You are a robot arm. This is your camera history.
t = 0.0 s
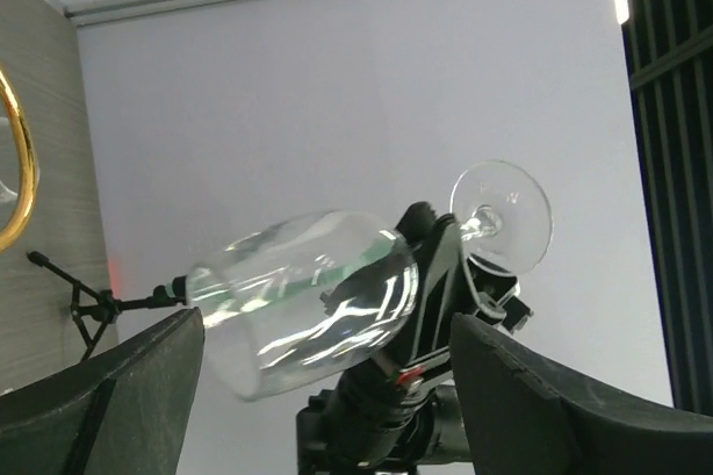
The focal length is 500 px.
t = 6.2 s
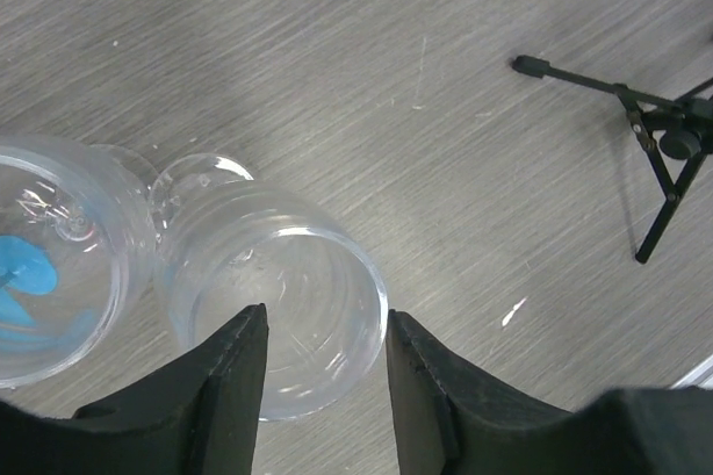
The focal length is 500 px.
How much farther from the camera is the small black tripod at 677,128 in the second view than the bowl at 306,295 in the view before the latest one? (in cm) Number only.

13.0

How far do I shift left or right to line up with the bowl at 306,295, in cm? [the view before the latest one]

left by 0.7

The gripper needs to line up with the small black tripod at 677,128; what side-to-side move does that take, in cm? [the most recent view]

right by 22.2

